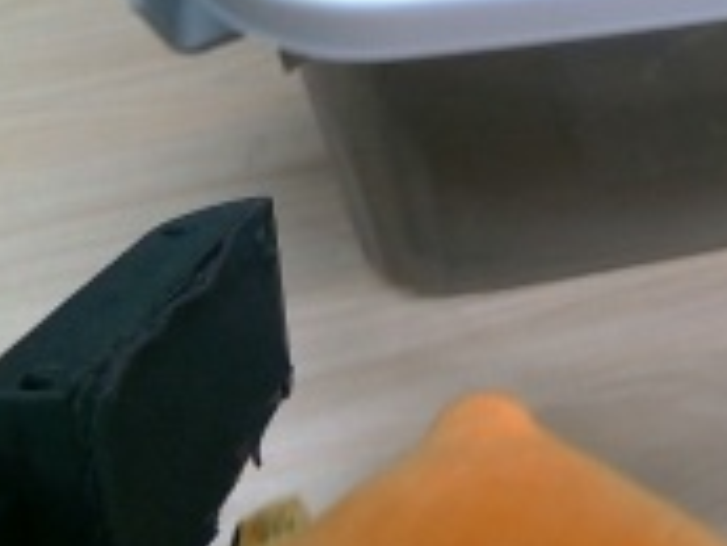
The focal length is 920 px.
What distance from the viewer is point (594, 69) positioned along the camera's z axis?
199 mm

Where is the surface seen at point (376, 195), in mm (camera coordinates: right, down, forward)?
(4, -21, 244)

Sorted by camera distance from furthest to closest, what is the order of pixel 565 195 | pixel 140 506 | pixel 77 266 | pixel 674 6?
pixel 77 266 → pixel 565 195 → pixel 674 6 → pixel 140 506

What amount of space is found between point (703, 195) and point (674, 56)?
0.07m

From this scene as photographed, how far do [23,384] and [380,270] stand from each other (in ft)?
0.71

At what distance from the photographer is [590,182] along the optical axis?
0.24 m

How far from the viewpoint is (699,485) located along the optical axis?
0.24 m

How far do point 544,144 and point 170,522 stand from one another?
163 mm

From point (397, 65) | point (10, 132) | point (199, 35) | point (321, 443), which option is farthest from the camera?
point (10, 132)

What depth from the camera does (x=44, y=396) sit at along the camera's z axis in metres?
0.07

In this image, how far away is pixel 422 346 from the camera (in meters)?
0.28

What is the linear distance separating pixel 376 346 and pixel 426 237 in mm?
41

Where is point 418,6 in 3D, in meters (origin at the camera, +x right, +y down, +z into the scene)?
(0.010, -0.048, 0.162)

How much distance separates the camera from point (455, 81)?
0.651 ft

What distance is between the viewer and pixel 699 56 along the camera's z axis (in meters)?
0.20

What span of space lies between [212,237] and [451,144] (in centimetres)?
13.6

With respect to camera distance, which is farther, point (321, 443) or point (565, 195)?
point (321, 443)

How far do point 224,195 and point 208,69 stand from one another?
62mm

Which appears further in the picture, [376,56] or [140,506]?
[376,56]

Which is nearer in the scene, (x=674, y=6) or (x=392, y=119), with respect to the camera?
(x=674, y=6)

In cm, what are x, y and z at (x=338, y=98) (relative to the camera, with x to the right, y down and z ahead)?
(-0.5, -4.0, 21.2)

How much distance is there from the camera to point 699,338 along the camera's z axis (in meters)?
0.26

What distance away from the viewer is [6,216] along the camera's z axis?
0.33 m
